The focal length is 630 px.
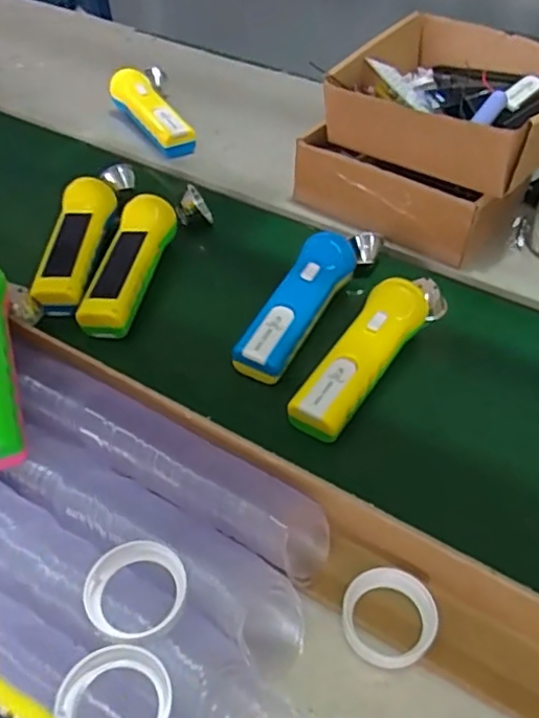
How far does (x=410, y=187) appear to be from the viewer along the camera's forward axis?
2.025 feet

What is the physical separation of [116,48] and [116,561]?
89.3cm

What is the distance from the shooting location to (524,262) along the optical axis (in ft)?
2.059

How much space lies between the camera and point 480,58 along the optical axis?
0.717m

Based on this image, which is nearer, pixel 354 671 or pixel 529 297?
pixel 354 671

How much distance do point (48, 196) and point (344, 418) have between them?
22.29 inches

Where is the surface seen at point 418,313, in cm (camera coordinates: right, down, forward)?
(12.7, -3.9, 53.0)

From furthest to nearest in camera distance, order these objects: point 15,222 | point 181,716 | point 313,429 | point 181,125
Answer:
1. point 15,222
2. point 181,125
3. point 313,429
4. point 181,716

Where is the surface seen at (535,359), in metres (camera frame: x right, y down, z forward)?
(0.239, 0.001, 0.553)

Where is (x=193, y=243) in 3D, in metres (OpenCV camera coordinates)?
(-0.082, -0.124, 0.681)

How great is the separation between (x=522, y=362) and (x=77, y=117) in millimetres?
650

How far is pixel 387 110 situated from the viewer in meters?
0.586

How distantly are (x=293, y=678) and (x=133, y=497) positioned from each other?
0.147m

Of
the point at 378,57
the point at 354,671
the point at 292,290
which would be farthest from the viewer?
the point at 378,57

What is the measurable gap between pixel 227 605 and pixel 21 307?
30.7 centimetres

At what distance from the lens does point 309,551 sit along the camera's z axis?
0.391 meters

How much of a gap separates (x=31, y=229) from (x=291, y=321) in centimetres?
48.0

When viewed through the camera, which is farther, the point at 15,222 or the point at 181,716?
the point at 15,222

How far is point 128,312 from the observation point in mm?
541

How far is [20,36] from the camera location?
3.437 ft

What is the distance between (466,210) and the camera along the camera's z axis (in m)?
0.584

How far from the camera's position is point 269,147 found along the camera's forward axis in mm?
771

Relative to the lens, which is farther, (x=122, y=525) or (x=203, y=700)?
(x=122, y=525)
